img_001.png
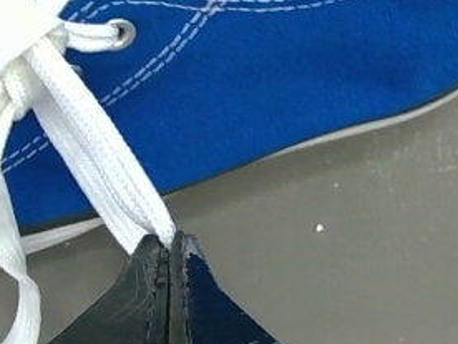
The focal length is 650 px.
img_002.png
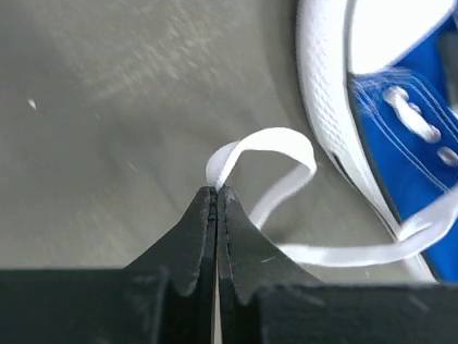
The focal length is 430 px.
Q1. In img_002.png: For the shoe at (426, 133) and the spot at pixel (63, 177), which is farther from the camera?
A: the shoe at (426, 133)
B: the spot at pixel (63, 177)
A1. A

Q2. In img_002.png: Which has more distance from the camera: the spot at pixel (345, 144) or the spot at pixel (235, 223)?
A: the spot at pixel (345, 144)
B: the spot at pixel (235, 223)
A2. A

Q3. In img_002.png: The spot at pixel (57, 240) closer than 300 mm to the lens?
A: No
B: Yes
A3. B

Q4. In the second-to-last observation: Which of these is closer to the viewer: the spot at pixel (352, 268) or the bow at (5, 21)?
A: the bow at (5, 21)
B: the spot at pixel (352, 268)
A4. A

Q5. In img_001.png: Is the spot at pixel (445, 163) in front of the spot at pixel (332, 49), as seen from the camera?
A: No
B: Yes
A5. A

